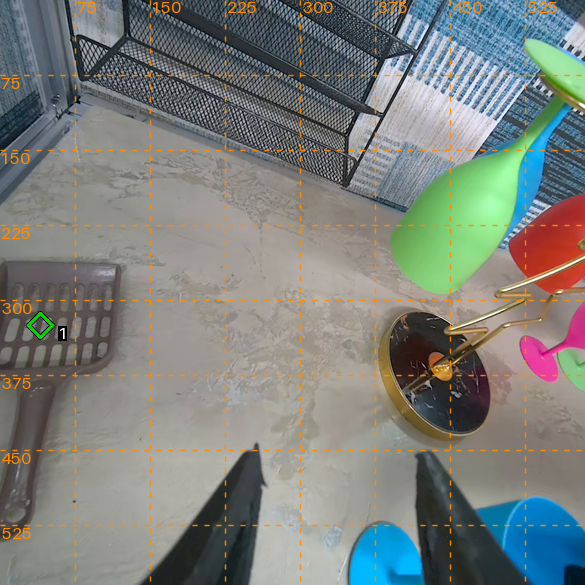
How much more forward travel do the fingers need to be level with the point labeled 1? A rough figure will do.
18 centimetres
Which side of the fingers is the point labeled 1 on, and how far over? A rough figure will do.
Left: 25 centimetres
